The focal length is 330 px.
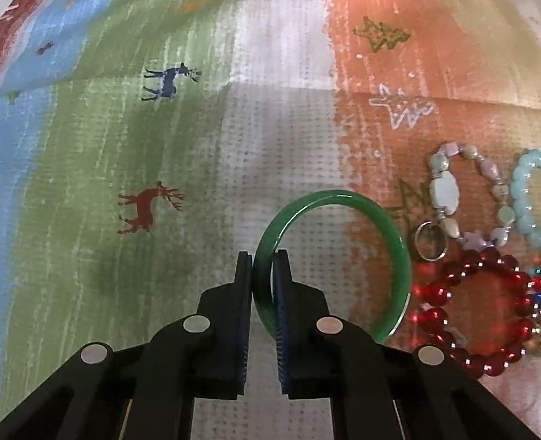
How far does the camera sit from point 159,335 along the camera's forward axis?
2.98 inches

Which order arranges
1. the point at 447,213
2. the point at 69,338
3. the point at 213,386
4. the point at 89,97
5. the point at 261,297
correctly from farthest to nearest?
the point at 89,97, the point at 447,213, the point at 69,338, the point at 261,297, the point at 213,386

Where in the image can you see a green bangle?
(394, 241)

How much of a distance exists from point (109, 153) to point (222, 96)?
7.2cm

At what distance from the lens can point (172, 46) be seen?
7.37 inches

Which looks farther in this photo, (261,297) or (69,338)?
(69,338)

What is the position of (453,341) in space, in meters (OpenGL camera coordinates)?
(0.088, -0.061, -0.134)

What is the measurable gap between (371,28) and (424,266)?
0.542 ft

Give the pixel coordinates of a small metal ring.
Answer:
(430,240)

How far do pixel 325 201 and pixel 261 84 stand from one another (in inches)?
3.58

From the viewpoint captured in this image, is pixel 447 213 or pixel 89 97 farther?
pixel 89 97

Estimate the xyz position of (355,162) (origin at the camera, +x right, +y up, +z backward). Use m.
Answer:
(0.044, 0.029, -0.164)

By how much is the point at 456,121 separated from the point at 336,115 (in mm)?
78

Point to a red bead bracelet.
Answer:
(475, 311)

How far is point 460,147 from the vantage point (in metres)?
0.166

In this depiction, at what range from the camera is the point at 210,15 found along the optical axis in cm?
19.6

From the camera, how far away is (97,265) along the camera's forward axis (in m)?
0.146

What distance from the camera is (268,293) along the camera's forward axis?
11.4cm

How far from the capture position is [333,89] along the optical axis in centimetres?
17.9

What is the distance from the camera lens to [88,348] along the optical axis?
0.068 metres
